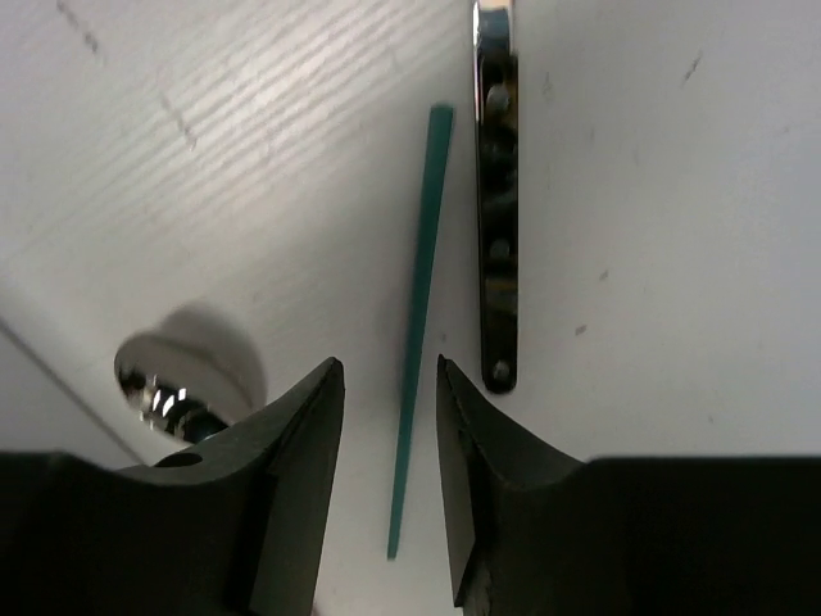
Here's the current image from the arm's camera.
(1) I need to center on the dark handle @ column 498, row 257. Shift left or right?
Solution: To line up with the dark handle @ column 498, row 257, the gripper must shift right.
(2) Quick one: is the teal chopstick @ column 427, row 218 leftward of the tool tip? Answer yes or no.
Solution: No.
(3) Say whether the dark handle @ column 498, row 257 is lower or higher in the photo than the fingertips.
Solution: In the photo, the dark handle @ column 498, row 257 appears higher than the fingertips.
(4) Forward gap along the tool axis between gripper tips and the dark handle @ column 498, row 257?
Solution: Moving straight along its axis, the tool tip reaches the level of the dark handle @ column 498, row 257 after 1.5 inches.
